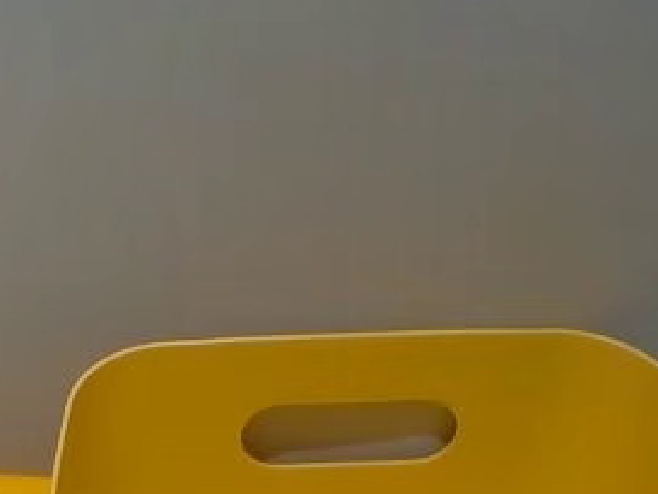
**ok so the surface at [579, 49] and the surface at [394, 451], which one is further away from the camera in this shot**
The surface at [394, 451]

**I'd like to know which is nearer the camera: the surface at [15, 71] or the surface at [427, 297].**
The surface at [15, 71]

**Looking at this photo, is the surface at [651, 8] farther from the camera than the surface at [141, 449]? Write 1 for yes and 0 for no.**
0

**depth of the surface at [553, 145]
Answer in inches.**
12.4 inches

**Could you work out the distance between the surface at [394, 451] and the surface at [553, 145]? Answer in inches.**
5.2 inches

